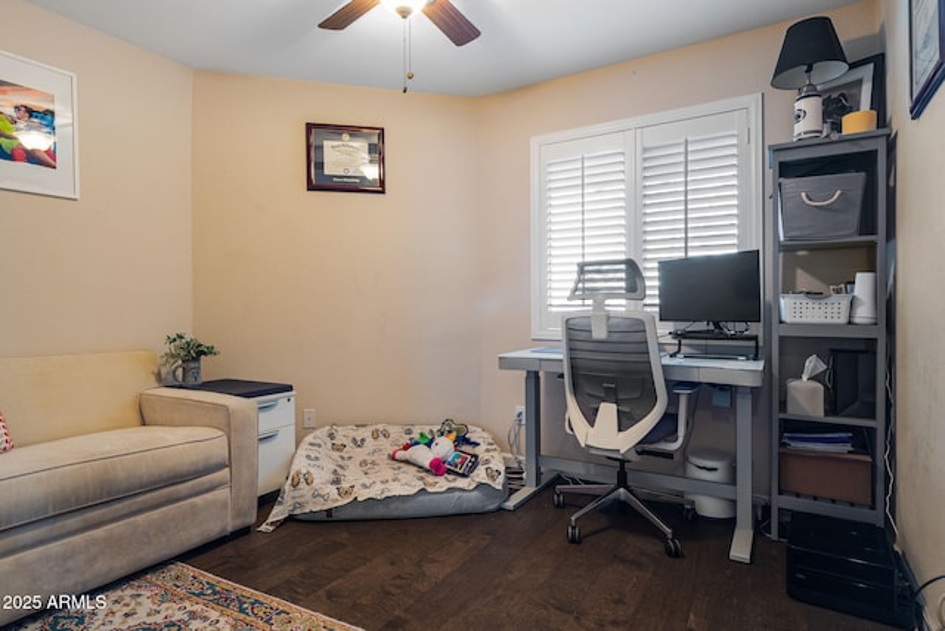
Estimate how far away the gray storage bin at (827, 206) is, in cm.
224.4
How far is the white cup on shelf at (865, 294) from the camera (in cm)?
218.0
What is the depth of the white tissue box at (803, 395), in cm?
230.9
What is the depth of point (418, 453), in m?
3.06
